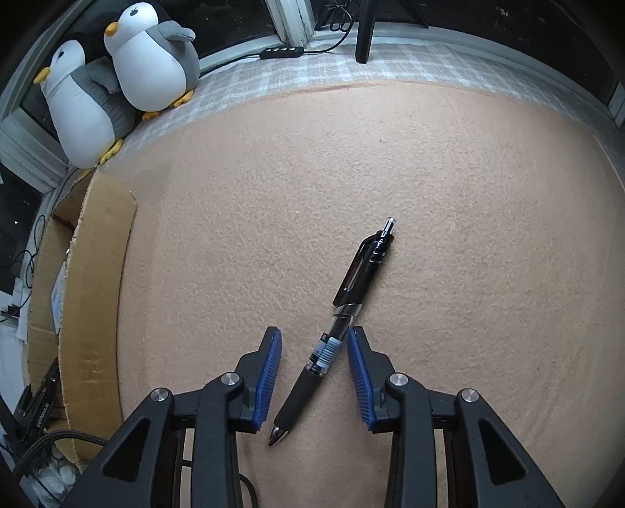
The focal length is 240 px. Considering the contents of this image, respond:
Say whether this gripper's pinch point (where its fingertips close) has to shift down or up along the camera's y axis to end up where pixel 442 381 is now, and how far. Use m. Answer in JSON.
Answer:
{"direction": "down", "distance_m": 0.024}

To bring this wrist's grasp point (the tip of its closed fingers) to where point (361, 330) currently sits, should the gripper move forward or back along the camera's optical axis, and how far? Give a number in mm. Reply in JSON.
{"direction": "back", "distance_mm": 18}

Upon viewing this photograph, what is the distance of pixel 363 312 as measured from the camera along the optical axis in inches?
5.06

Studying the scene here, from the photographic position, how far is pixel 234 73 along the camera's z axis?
251 mm

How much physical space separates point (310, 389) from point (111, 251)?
196mm

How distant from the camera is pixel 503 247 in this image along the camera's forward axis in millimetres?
122

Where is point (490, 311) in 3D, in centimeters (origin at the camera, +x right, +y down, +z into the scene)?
(10.5, 2.4, 11.3)

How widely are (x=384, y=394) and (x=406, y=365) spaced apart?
0.188 feet

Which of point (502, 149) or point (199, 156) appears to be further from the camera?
point (199, 156)

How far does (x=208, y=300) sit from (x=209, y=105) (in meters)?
0.250

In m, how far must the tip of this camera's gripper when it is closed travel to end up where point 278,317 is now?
0.025

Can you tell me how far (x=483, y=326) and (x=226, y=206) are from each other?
0.628 feet

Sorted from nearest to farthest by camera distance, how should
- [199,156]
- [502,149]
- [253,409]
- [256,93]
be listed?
[253,409] → [502,149] → [199,156] → [256,93]

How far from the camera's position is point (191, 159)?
0.643 feet

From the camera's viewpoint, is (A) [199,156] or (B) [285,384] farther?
(A) [199,156]

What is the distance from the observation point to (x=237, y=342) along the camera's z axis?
137 millimetres

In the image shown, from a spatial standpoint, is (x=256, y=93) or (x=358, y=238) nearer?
(x=358, y=238)

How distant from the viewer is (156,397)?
60mm

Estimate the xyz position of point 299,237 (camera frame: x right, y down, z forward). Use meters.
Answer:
(-0.009, -0.021, 0.149)

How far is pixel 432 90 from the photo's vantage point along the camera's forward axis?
0.172 metres

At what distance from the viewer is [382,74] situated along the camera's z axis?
0.193 m

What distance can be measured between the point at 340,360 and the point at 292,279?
0.054 m

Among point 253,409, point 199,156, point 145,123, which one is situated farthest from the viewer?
point 145,123

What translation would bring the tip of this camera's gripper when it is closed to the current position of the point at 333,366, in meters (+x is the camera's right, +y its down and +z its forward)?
(0.009, 0.015, -0.006)

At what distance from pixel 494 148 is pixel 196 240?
0.839 ft

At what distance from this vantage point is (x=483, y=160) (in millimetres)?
141

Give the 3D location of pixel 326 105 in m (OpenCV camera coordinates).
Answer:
(0.012, -0.152, 0.184)
